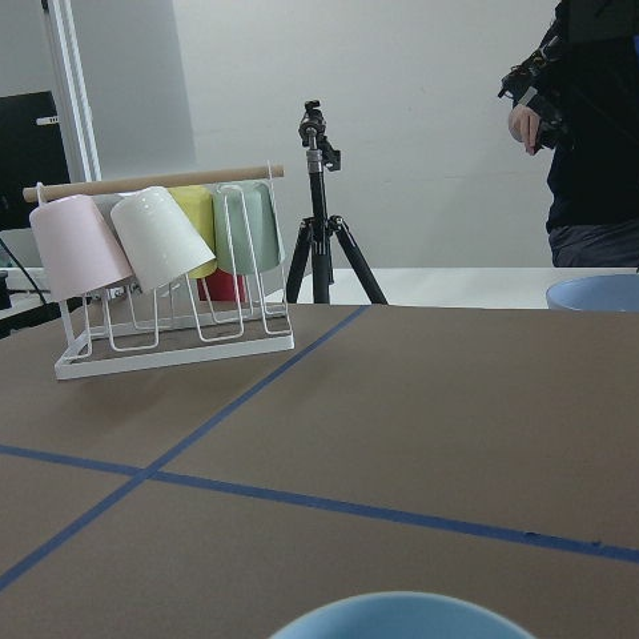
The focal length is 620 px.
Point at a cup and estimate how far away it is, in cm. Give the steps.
Location: (81, 256)
Opposite edges: (63, 198), (94, 289)
Size in pixels = √((94 - 63)² + (289 - 198)²) = 96 px
Real size ≈ 8.4 cm
Distance from the camera = focal length · real size / size in pixels = 620 · 8.4 / 96 = 54.2 cm
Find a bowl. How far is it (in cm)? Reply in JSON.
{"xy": [629, 292], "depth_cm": 78.7}
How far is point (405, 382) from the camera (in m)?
0.502
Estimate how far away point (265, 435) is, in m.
0.434
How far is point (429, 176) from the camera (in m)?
2.505
